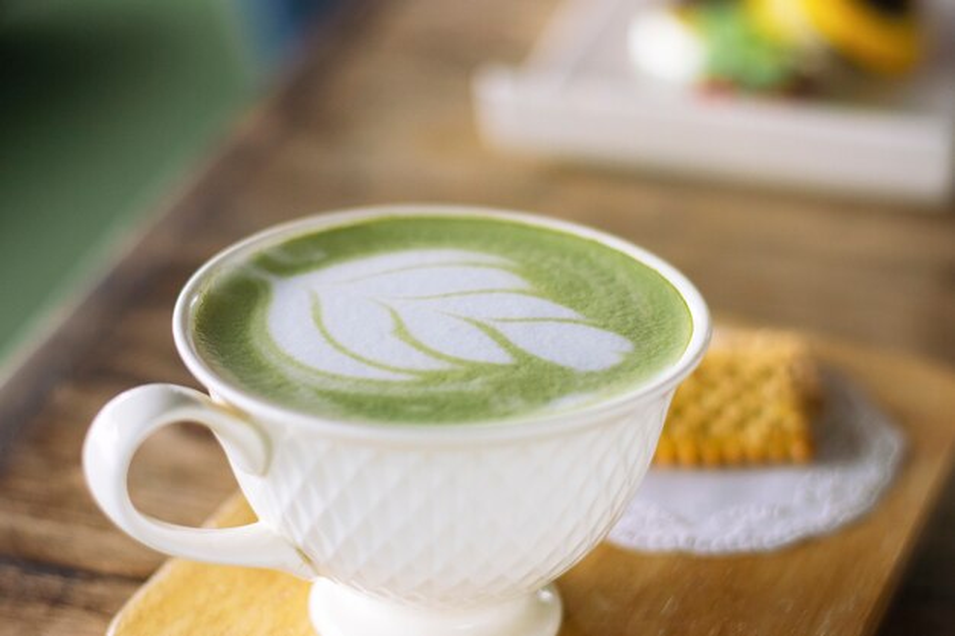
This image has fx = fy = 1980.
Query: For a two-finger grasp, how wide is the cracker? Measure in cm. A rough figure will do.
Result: 4
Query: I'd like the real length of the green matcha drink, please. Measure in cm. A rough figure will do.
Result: 9
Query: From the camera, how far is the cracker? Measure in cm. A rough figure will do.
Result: 46
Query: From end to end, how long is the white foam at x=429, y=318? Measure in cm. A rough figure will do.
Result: 7
